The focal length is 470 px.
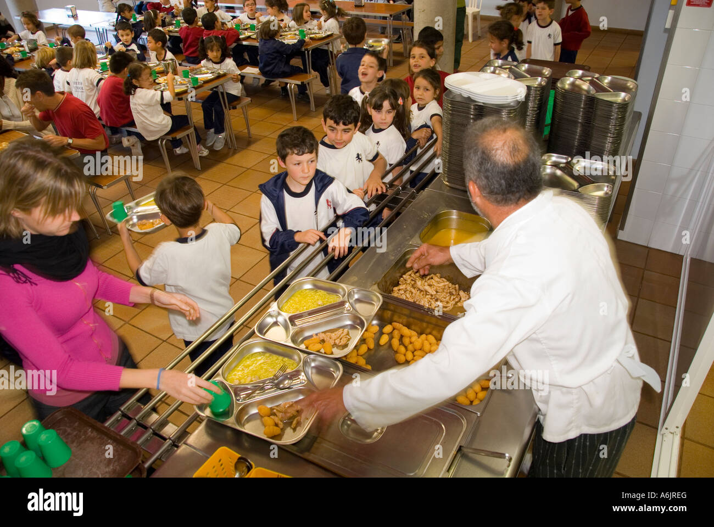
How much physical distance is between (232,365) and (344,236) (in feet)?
2.63

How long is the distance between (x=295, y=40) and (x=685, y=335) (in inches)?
256

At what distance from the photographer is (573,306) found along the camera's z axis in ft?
4.82

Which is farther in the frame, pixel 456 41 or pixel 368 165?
pixel 456 41

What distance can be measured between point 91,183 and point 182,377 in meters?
3.80

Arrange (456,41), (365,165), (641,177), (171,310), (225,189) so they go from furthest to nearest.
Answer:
(456,41), (225,189), (641,177), (365,165), (171,310)

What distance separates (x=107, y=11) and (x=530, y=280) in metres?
13.7

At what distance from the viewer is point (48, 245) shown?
5.76 feet

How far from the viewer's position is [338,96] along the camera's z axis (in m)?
3.06

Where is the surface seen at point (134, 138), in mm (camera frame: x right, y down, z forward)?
(-2755, -1552, 5859)

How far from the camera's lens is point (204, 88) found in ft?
19.4

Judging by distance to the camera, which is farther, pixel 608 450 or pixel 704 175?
pixel 704 175

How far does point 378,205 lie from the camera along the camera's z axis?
2939 mm

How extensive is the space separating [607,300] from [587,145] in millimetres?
1544

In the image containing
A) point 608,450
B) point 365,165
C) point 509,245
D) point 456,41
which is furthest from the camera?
point 456,41

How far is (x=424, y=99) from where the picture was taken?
389cm

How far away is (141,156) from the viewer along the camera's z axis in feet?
20.4

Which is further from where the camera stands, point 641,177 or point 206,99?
point 206,99

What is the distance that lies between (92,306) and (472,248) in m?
1.72

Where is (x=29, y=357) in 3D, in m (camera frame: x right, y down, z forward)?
(-1.17, 0.34, 1.70)

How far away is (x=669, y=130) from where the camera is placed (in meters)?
3.77

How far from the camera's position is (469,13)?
9.67 m

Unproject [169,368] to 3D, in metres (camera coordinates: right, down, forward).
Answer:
(-0.67, 0.37, 1.69)
